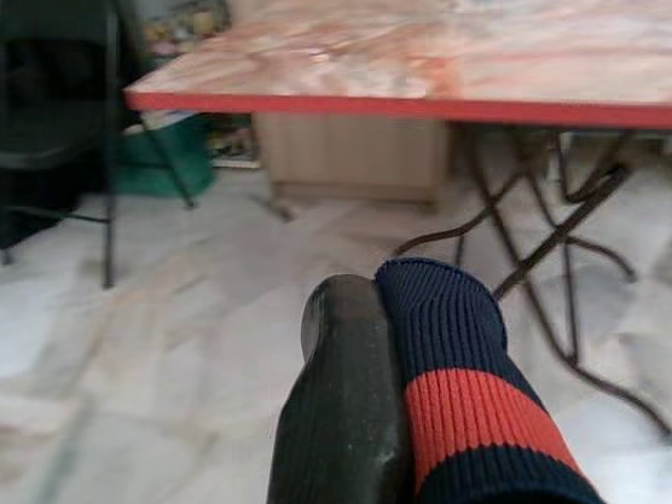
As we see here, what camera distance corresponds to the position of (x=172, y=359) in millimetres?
1117

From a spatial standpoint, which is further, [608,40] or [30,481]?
[30,481]

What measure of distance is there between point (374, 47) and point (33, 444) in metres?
0.981

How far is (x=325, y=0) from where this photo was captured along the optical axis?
0.784 meters

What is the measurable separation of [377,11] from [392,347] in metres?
0.707

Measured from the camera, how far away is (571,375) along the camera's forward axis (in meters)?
0.986

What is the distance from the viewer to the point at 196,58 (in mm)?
589

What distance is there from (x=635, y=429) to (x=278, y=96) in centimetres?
88.0

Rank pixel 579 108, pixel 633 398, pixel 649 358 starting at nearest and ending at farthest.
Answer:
pixel 579 108 → pixel 633 398 → pixel 649 358

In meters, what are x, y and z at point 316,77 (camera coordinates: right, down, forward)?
(-0.019, -0.176, 0.499)

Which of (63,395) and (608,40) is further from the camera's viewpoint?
(63,395)

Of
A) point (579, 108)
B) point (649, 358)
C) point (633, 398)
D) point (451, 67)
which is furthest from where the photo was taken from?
point (649, 358)

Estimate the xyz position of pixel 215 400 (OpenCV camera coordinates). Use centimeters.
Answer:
(-24.9, 31.0, 101.5)

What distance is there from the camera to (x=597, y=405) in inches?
36.44

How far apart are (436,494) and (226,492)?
0.907 meters

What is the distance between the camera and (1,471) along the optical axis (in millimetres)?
934

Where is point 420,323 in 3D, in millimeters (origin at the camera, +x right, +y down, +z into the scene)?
(13, 11, 73)

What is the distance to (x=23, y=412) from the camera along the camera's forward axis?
40.74 inches

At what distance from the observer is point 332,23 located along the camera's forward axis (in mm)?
660

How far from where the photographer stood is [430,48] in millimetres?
534

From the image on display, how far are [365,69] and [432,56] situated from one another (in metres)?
0.074

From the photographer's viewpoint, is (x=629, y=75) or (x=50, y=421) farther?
(x=50, y=421)

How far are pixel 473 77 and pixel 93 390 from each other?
1006mm
